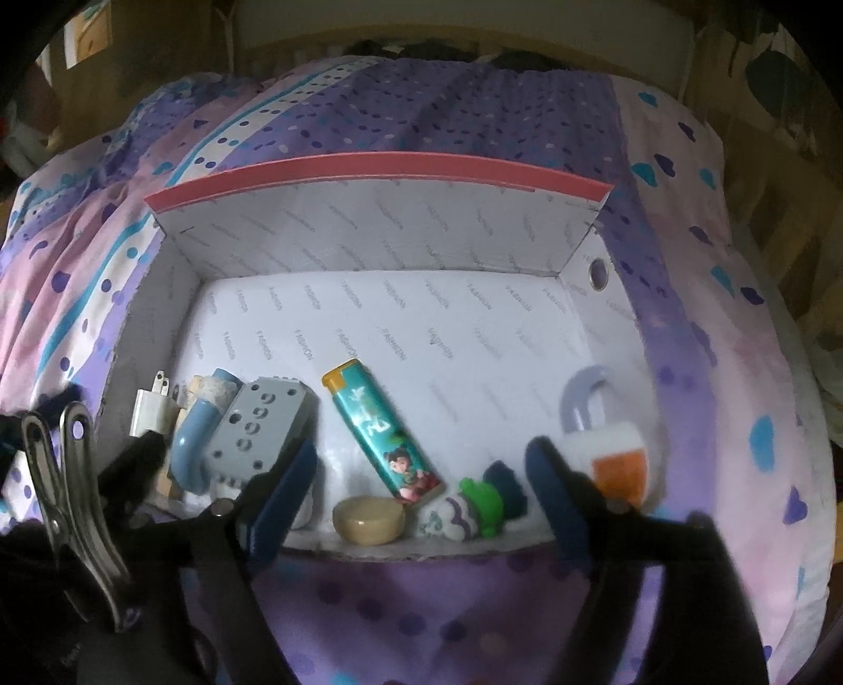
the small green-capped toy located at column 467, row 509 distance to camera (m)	0.121
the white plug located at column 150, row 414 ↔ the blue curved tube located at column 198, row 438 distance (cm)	3.7
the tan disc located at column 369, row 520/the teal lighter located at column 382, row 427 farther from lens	teal lighter
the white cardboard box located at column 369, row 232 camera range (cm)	17.9
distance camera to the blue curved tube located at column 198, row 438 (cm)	13.3
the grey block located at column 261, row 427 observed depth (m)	0.135
